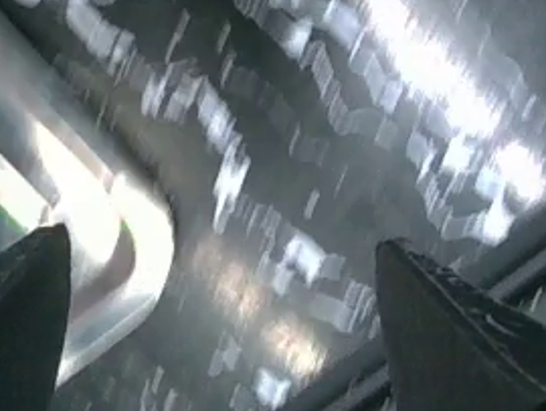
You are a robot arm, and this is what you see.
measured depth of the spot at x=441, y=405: 11 centimeters.
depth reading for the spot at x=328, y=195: 28 centimeters.
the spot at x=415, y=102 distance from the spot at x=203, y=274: 10 centimeters.
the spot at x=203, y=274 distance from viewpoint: 29 centimeters.
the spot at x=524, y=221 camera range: 29 centimeters.
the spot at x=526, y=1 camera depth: 26 centimeters.
